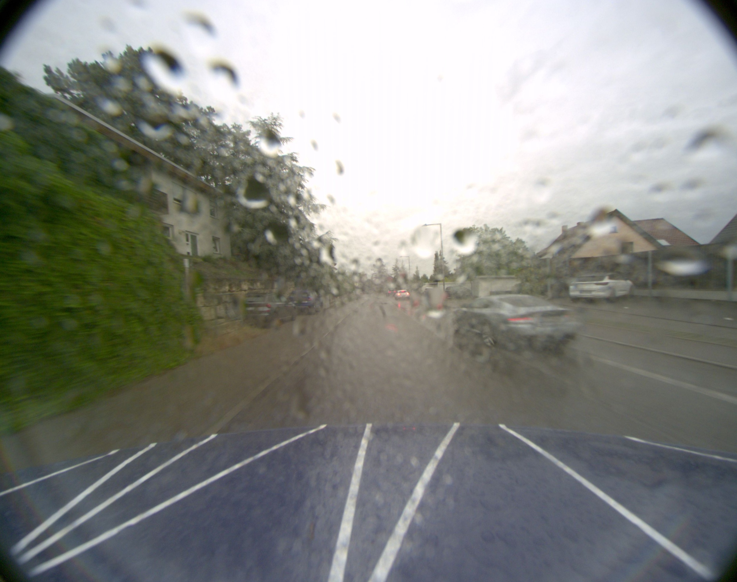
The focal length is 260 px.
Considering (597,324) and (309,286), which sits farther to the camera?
(309,286)

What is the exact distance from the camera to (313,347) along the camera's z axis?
25.5 feet

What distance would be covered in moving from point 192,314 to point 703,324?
1545 centimetres

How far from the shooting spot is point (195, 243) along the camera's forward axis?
1815 centimetres

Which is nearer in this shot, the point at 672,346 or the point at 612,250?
the point at 672,346

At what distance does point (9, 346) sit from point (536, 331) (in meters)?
7.43

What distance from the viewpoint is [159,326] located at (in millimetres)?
5658

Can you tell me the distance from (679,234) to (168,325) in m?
45.5

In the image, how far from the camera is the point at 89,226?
4.83m

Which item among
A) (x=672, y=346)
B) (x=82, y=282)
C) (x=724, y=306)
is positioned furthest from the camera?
(x=724, y=306)

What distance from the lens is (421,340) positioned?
8.45 metres

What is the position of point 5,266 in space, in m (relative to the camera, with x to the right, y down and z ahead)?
(-4.77, -0.35, 3.39)

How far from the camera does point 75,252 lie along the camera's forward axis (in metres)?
4.22

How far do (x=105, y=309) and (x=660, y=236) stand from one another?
147 ft

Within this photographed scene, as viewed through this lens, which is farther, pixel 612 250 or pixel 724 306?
pixel 612 250

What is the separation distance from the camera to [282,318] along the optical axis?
39.7 feet

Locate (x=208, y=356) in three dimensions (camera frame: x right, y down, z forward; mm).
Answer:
(-3894, 1504, 6245)

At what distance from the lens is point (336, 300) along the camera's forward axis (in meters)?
29.2

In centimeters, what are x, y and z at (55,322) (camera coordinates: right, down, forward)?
(-452, 42, 372)

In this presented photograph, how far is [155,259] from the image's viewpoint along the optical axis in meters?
6.04

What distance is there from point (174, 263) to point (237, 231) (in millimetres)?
11257

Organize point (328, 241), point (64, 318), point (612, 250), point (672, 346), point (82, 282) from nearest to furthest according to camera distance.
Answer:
point (64, 318) → point (82, 282) → point (672, 346) → point (328, 241) → point (612, 250)

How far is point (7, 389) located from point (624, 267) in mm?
24894
